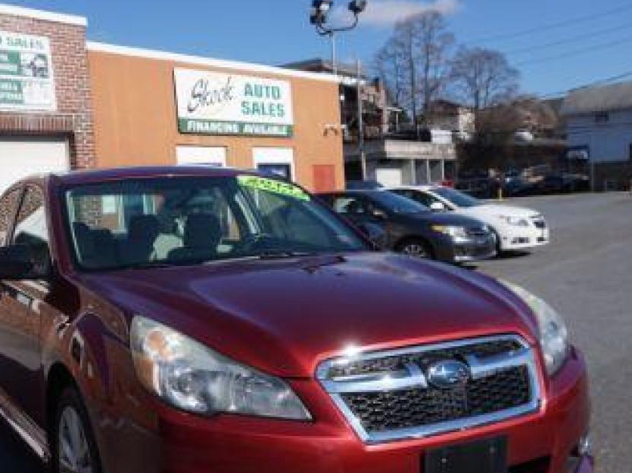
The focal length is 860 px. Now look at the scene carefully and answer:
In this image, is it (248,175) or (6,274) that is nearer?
(6,274)

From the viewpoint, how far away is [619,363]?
6.64m

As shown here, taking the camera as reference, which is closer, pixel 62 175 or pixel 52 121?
pixel 62 175

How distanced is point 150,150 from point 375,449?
14.0 meters

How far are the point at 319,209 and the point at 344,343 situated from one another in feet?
6.64

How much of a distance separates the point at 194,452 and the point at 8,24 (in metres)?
12.1

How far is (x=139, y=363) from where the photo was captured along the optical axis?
283 centimetres

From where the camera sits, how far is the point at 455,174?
73891 millimetres

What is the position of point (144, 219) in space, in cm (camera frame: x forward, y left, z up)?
(415, 84, 8)

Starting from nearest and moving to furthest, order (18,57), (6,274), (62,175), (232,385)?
(232,385) < (6,274) < (62,175) < (18,57)

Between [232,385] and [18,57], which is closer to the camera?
[232,385]

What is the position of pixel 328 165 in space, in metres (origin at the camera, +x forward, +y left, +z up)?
(21.72, -0.27, 1.77)

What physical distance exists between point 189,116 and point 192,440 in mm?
14925

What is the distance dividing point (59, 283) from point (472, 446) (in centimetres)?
192

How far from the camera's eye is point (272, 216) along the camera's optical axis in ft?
14.9

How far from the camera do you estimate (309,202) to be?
4.82m

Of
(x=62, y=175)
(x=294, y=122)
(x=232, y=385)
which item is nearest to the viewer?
(x=232, y=385)

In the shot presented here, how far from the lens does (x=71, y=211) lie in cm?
412

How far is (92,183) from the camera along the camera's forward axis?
437 cm

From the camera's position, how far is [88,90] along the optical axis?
47.7 feet

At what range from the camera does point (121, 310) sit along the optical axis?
308 centimetres

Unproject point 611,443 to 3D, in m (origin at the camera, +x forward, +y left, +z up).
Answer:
(4.69, -1.53, -1.09)

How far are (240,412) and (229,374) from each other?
0.13 m
